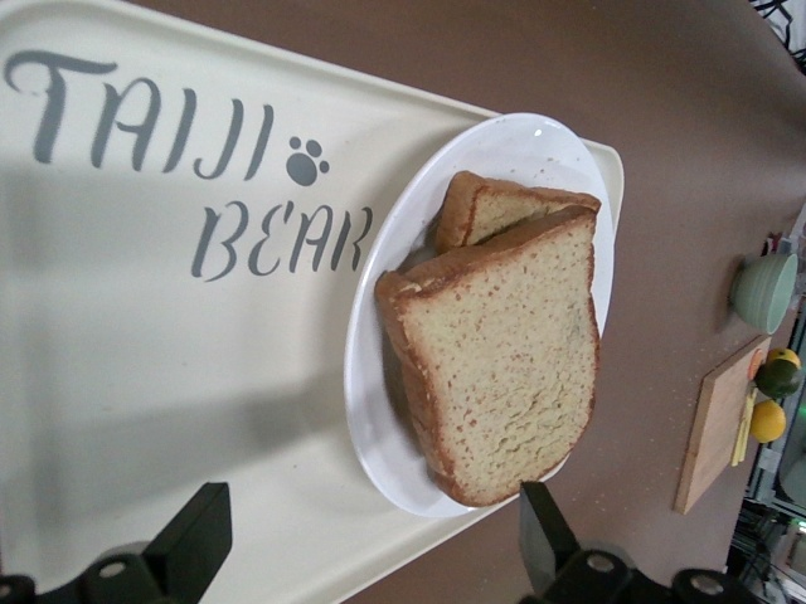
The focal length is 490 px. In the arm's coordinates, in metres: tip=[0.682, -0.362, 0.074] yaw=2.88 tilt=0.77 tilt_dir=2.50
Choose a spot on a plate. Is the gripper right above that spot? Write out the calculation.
Plate: pixel (384, 422)
Where the gripper would land: (270, 406)
Gap right in the picture ~ 0.047 m
Gap up in the picture ~ -0.020 m
Picture right, in the arm's axes = (cos(yaw), sin(yaw)) = (cos(2.88), sin(2.88)) = (-0.966, 0.259)
Picture up, in the arm's axes = (-sin(yaw), cos(yaw)) = (-0.259, -0.966)
Move = gap right * picture right + gap up * picture up = 0.047 * (-0.966, 0.259) + (-0.020) * (-0.259, -0.966) = (-0.040, 0.031) m
Goal = tip + move = (0.682, -0.362) + (-0.040, 0.031) = (0.642, -0.331) m
Distance to move = sqrt((-0.040)**2 + 0.031**2) = 0.051 m
Lined up (within 0.02 m)? 0.051 >= 0.02, so no
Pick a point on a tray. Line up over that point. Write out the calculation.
Tray: pixel (127, 354)
Where the gripper would land: (270, 406)
Gap right in the picture ~ -0.051 m
Gap up in the picture ~ 0.042 m
Picture right, in the arm's axes = (cos(yaw), sin(yaw)) = (cos(2.88), sin(2.88)) = (-0.966, 0.259)
Picture up, in the arm's axes = (-sin(yaw), cos(yaw)) = (-0.259, -0.966)
Move = gap right * picture right + gap up * picture up = -0.051 * (-0.966, 0.259) + 0.042 * (-0.259, -0.966) = (0.038, -0.054) m
Goal = tip + move = (0.682, -0.362) + (0.038, -0.054) = (0.720, -0.416) m
Distance to move = sqrt(0.038**2 + (-0.054)**2) = 0.066 m
Lined up before moving (within 0.02 m)? 0.066 >= 0.02, so no
